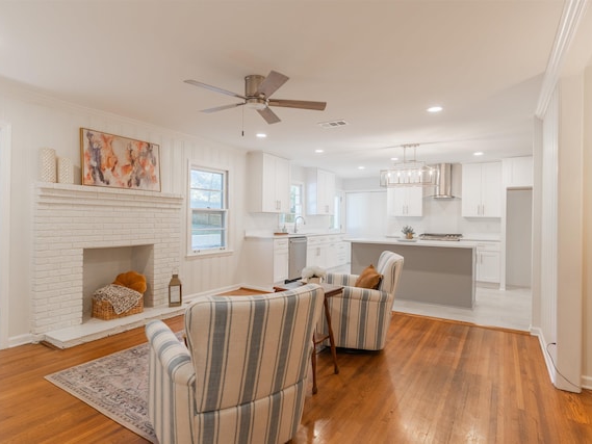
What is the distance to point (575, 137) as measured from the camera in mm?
2501

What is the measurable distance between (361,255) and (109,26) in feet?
15.2

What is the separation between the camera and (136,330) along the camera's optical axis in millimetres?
3939

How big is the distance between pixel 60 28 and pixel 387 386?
345 centimetres

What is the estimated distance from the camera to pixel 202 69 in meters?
2.83

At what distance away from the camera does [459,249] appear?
487 cm

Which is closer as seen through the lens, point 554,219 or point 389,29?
point 389,29

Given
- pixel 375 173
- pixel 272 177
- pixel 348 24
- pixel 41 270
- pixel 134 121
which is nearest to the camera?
pixel 348 24

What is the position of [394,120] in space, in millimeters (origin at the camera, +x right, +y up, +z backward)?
(1219, 1255, -4121)

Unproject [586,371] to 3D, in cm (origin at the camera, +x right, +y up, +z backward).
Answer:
(224, -116, -255)

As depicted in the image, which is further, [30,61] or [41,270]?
[41,270]

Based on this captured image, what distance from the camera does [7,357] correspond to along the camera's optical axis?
317 centimetres

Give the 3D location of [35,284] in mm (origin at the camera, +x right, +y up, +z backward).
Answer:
(-2647, -636, -3495)

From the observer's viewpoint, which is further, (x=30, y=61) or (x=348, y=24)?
(x=30, y=61)

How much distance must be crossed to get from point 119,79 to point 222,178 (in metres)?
2.86

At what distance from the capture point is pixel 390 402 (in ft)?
7.81

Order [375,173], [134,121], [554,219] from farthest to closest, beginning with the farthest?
[375,173] > [134,121] > [554,219]

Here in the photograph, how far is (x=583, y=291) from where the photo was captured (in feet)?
8.33

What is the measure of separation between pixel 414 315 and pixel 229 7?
4.10 meters

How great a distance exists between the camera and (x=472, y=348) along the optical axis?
3388mm

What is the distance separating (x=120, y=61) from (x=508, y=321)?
16.9ft

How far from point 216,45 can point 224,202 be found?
363cm

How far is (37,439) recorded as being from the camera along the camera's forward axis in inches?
79.5
